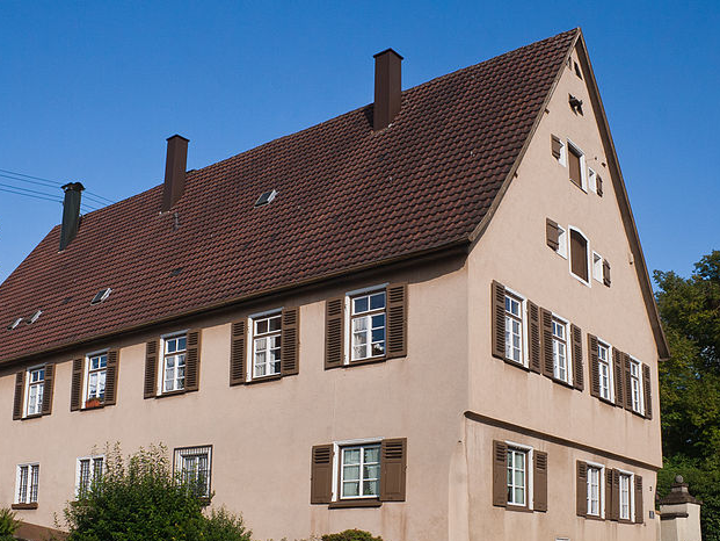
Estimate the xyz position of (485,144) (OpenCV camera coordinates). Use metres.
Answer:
(2.70, -2.71, 21.07)

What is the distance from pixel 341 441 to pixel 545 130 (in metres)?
8.79

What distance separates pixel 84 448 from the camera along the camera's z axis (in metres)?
25.0

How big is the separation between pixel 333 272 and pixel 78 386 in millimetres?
9572

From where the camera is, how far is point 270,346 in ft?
70.5

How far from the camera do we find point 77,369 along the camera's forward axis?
25.9 m

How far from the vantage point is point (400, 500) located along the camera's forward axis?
59.0 ft

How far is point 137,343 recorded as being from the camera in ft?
80.5

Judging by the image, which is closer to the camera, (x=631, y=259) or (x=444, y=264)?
(x=444, y=264)

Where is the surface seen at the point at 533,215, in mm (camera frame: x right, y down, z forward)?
(3838, -1213, 21567)

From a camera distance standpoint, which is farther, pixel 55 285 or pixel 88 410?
pixel 55 285

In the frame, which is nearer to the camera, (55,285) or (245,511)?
(245,511)

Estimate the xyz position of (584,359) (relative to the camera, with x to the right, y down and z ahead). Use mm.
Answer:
(5358, 2117, 23205)

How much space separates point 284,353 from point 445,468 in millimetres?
4914

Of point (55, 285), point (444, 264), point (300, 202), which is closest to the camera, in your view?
point (444, 264)

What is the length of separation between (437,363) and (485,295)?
1.70 m

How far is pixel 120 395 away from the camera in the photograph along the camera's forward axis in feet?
80.5

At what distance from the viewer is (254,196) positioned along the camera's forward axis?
2624 centimetres

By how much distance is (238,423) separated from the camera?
2142 centimetres

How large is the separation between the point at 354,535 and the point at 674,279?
3706cm

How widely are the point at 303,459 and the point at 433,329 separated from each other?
158 inches

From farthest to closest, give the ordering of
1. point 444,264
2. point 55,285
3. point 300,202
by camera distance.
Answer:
point 55,285 → point 300,202 → point 444,264

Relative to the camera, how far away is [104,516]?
21005mm
